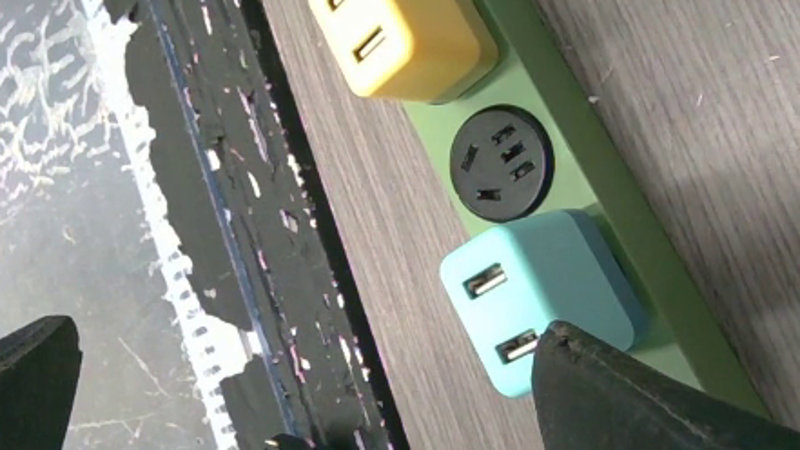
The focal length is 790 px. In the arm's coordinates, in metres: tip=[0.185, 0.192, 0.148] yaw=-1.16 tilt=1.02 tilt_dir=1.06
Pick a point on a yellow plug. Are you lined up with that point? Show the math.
Yellow plug: pixel (407, 37)
Where the gripper would land if it went straight down: (485, 290)
Offset right in the image: about -0.027 m
Offset up in the image: about 0.064 m
Image right, in the arm's axes = (cos(yaw), sin(yaw)) = (cos(-1.16), sin(-1.16)) = (0.399, -0.917)
Image up, in the arm's axes = (-sin(yaw), cos(yaw)) = (0.917, 0.399)
Move = offset right * image right + offset up * image up = -0.027 * (0.399, -0.917) + 0.064 * (0.917, 0.399) = (0.048, 0.050) m
New position = tip + move = (0.185, 0.192) + (0.048, 0.050) = (0.233, 0.242) m
Distance to move = sqrt(0.048^2 + 0.050^2) = 0.069 m
Lined up (within 0.02 m)? 0.069 >= 0.02, so no
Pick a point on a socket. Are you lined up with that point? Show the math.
Socket: pixel (503, 151)
Where the gripper would land if it went straight down: (485, 290)
Offset right in the image: about -0.024 m (measured parallel to the ground, though from here the point appears right of the landing spot)
Offset up in the image: about 0.033 m
Image right, in the arm's axes = (cos(yaw), sin(yaw)) = (cos(-1.16), sin(-1.16)) = (0.399, -0.917)
Image up, in the arm's axes = (-sin(yaw), cos(yaw)) = (0.917, 0.399)
Move = offset right * image right + offset up * image up = -0.024 * (0.399, -0.917) + 0.033 * (0.917, 0.399) = (0.021, 0.035) m
New position = tip + move = (0.185, 0.192) + (0.021, 0.035) = (0.206, 0.227) m
Distance to move = sqrt(0.021^2 + 0.035^2) = 0.041 m
Lined up (within 0.02 m)? 0.041 >= 0.02, so no
